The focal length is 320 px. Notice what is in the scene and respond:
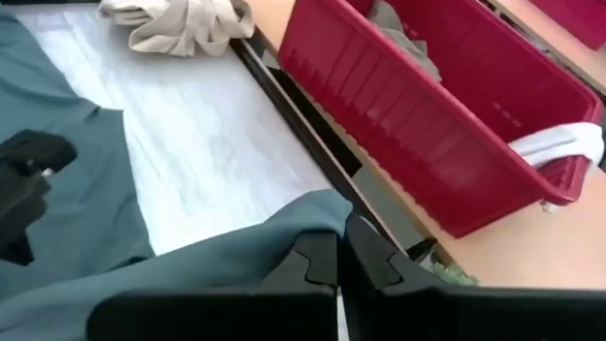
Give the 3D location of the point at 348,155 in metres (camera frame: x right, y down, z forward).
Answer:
(0.093, -0.031, 0.644)

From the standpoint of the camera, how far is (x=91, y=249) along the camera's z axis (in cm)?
37.9

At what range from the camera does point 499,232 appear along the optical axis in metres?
0.654

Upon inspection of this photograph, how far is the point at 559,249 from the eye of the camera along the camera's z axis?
2.307 feet

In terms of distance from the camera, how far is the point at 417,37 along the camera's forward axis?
2.818 feet

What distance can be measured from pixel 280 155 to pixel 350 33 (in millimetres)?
240

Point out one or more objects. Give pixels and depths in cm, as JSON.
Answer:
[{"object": "teal-green garment", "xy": [317, 210], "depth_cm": 9.9}]

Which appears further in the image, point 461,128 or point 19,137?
point 461,128

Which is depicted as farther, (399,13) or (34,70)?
(399,13)

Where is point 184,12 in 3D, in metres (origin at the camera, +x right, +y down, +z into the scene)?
(-0.210, -0.281, 0.553)

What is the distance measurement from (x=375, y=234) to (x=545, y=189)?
447mm

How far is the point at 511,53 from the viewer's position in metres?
0.735

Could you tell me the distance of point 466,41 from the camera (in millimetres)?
784

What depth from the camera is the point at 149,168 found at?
1.564ft

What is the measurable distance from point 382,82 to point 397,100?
0.038m

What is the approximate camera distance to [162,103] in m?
0.548

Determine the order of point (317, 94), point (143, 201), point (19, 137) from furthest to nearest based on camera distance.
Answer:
point (317, 94)
point (143, 201)
point (19, 137)

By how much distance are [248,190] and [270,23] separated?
426 mm
